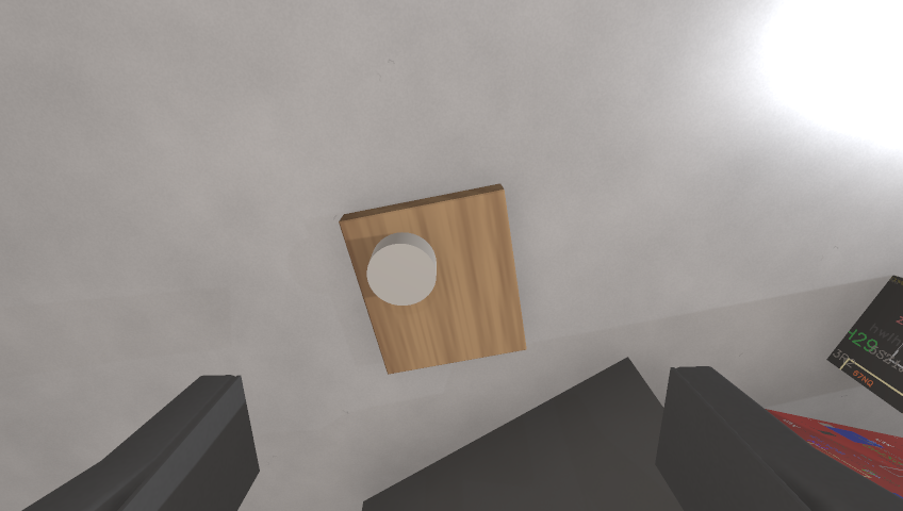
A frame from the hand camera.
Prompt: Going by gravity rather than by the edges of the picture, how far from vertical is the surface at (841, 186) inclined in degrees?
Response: 90

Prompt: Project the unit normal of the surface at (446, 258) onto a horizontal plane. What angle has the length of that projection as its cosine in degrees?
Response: 90

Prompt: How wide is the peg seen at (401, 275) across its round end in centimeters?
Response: 2

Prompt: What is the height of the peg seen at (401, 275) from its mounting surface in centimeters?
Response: 1

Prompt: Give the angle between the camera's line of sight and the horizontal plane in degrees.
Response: 66

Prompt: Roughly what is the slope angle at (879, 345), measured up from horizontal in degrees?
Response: 90

